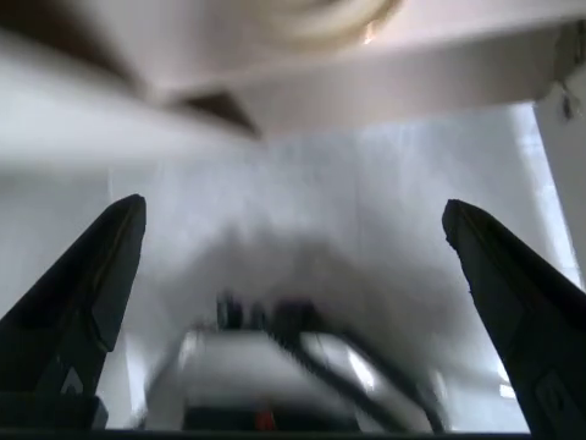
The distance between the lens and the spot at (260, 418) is 55 centimetres.
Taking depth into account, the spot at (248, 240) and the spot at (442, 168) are 38 centimetres apart.
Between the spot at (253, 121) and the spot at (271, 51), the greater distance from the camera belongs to the spot at (253, 121).
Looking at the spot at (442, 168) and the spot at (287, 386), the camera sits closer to the spot at (287, 386).
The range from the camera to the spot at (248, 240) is 80 centimetres.
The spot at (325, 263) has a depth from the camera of 75 centimetres.
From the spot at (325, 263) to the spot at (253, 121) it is 29 centimetres.
